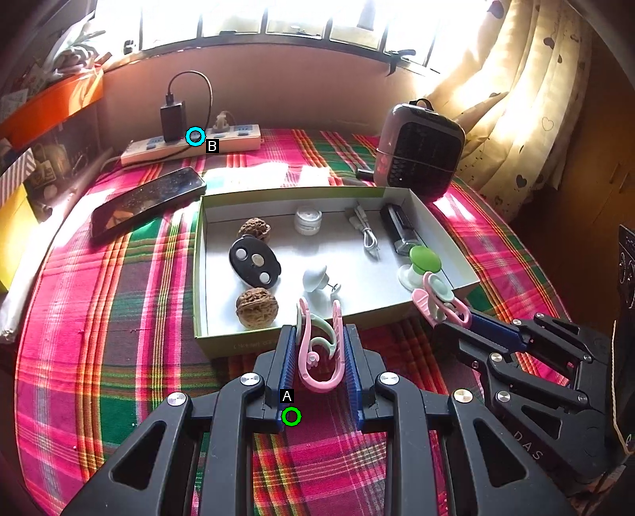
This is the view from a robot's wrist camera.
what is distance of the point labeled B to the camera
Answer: ~33 cm.
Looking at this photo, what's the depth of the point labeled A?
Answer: ~14 cm.
